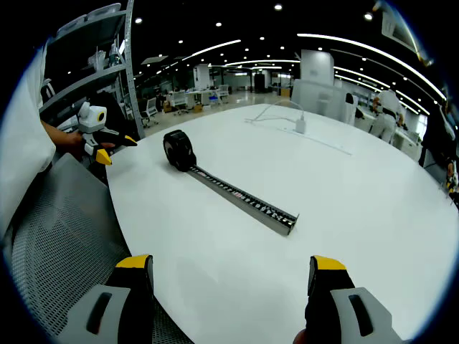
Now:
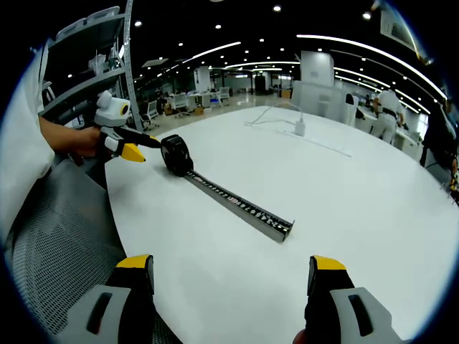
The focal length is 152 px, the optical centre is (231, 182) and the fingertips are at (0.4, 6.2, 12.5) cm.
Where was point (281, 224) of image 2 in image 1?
[286, 218]
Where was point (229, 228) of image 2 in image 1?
[234, 222]
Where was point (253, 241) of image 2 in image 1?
[256, 236]
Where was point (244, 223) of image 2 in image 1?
[248, 217]
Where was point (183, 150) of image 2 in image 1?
[187, 146]
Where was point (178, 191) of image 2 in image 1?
[181, 186]
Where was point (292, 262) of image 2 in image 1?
[295, 258]
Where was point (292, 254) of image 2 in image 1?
[296, 248]
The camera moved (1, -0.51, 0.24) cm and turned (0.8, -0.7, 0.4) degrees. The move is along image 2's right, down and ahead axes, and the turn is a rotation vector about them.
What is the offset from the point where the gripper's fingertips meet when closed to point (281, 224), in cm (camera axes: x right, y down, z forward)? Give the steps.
In image 1: (286, 218)
Lens distortion: small
Without the rotation = (286, 218) rotated by (-0.8, 0.7, -0.4) degrees = (289, 220)
Parallax in x = 289 - 281 = 8 px, too small to triangulate
Estimated depth ≈ 19.1 cm
Right of the camera ≈ 6.8 cm
Down from the camera ≈ 5.6 cm
From the fingertips = (right, down, depth) - fingertips = (6.8, 5.6, 19.1) - (0.4, 6.2, 12.5) = (6.4, -0.6, 6.6) cm
Would the fingertips close on that exact spot? no
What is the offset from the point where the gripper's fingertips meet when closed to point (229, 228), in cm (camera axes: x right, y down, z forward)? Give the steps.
In image 1: (234, 222)
Lens distortion: small
Without the rotation = (234, 222) rotated by (-0.8, 0.7, -0.4) degrees = (236, 224)
Parallax in x = 236 - 229 = 7 px, too small to triangulate
Estimated depth ≈ 20.2 cm
Right of the camera ≈ -0.2 cm
Down from the camera ≈ 6.3 cm
From the fingertips = (right, down, depth) - fingertips = (-0.2, 6.3, 20.2) - (0.4, 6.2, 12.5) = (-0.6, 0.1, 7.7) cm
Would the fingertips close on that exact spot? no
